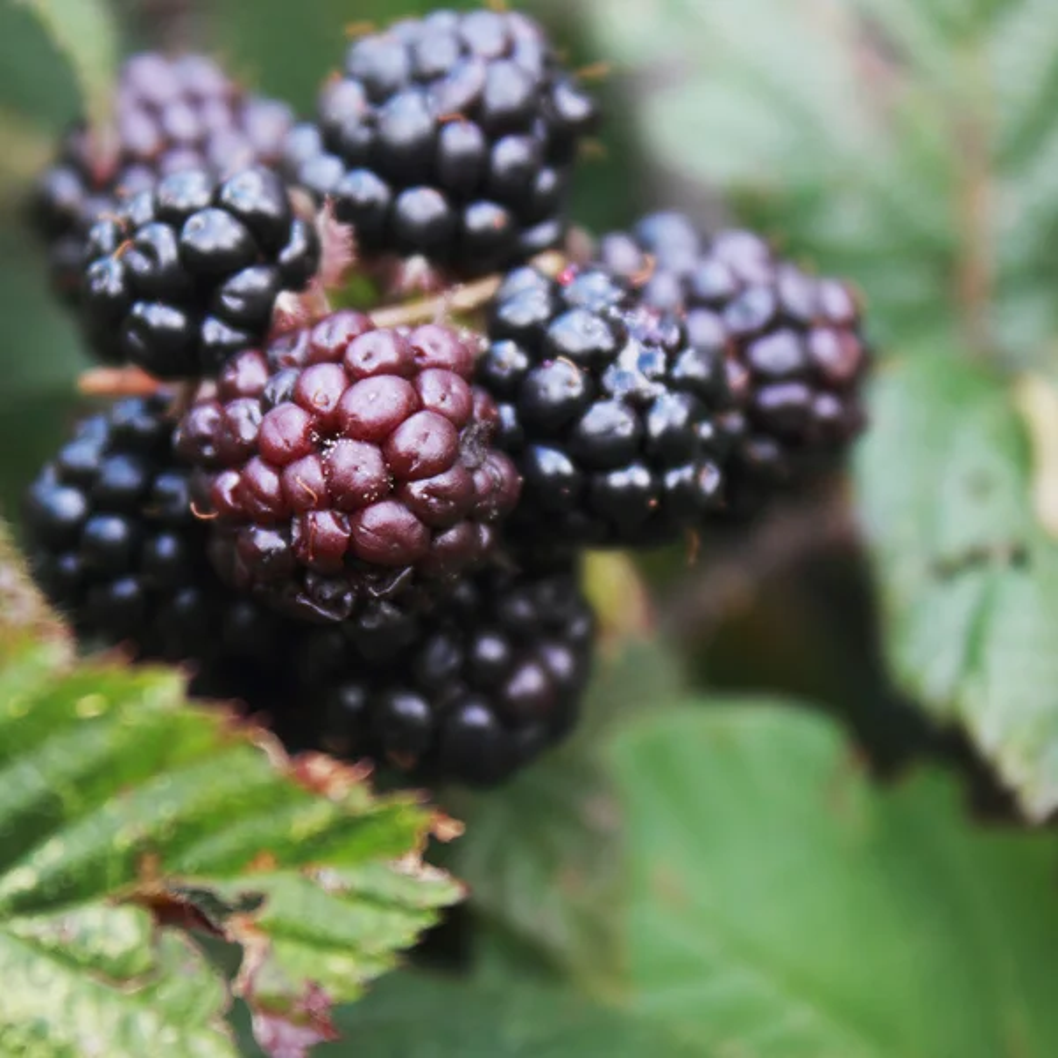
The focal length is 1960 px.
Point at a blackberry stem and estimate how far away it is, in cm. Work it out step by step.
Pixel: (459, 297)
Opposite edges: (376, 325), (566, 261)
Apparent size = √((566 − 376)² + (325 − 261)²) = 200 px
Real size ≈ 1.2 cm
Distance from the camera = focal length × real size ÷ apparent size = 1960 × 1.2 ÷ 200 = 11.8 cm
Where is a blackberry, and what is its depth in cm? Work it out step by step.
Pixel: (348, 466)
Opposite edges: (203, 494), (489, 441)
Apparent size = √((489 − 203)² + (494 − 441)²) = 291 px
Real size ≈ 1.6 cm
Distance from the camera = focal length × real size ÷ apparent size = 1960 × 1.6 ÷ 291 = 10.8 cm
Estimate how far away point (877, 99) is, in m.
0.17
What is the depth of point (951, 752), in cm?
17.2
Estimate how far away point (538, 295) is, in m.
0.11
